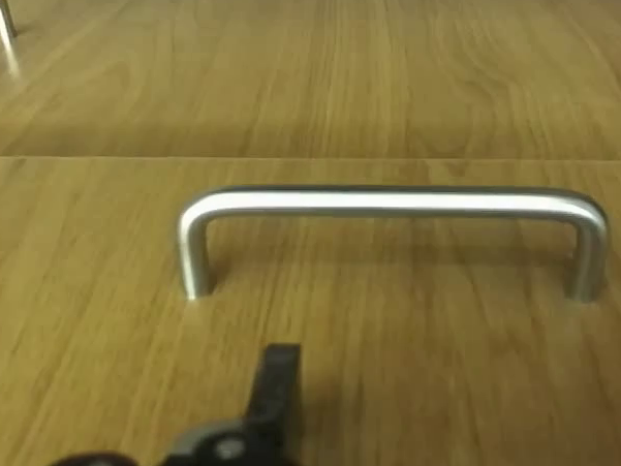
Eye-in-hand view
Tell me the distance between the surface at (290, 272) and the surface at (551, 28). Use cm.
26.3 centimetres

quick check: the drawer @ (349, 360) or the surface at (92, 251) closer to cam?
the drawer @ (349, 360)

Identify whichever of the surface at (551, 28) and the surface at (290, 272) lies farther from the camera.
the surface at (551, 28)

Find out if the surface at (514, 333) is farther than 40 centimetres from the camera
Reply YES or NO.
NO

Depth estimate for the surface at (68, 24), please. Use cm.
42.8 centimetres

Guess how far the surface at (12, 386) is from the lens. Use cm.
18.8 centimetres

